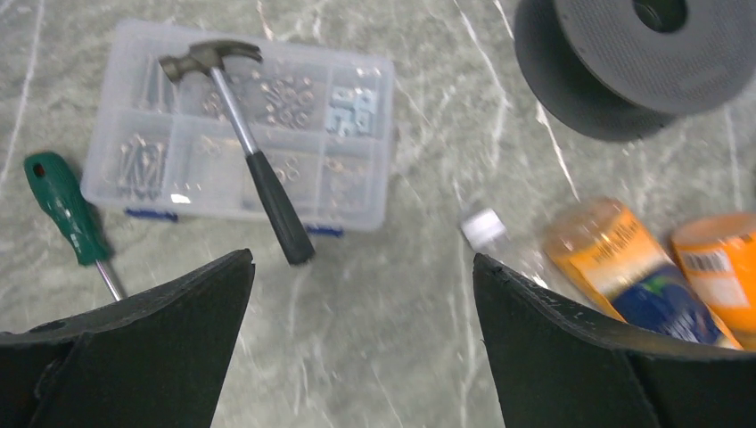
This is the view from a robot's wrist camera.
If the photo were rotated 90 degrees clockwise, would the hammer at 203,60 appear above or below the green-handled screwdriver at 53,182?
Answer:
below
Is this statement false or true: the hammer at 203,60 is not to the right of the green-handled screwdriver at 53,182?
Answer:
false
